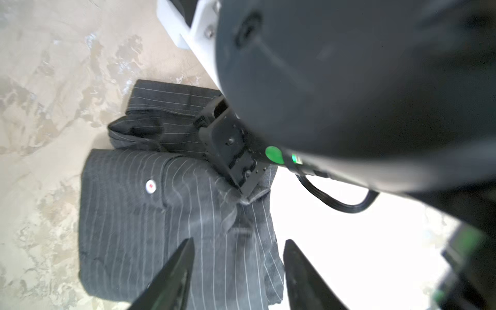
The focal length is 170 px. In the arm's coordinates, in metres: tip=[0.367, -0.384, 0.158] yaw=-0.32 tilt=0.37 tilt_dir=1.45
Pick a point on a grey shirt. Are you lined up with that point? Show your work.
Grey shirt: at (134, 228)
Spot straight below the gripper: (244, 179)
Offset right in the picture ≈ -0.123 m
Offset up in the picture ≈ -0.043 m
Picture right, in the arm's axes = (cos(yaw), sin(yaw)) = (cos(-0.32), sin(-0.32)) = (0.949, -0.315)
Picture up, in the arm's axes = (-sin(yaw), cos(yaw)) = (0.315, 0.949)
Move = offset right · picture right + offset up · picture up = -0.123 · (0.949, -0.315) + (-0.043) · (0.315, 0.949) = (-0.130, -0.002) m
Target = tip + move = (0.367, -0.384) + (-0.130, -0.002) = (0.237, -0.386) m
Distance to move = √((-0.130)² + (-0.002)²) = 0.130 m
Lined up (within 0.02 m)? 0.130 ≥ 0.02, so no
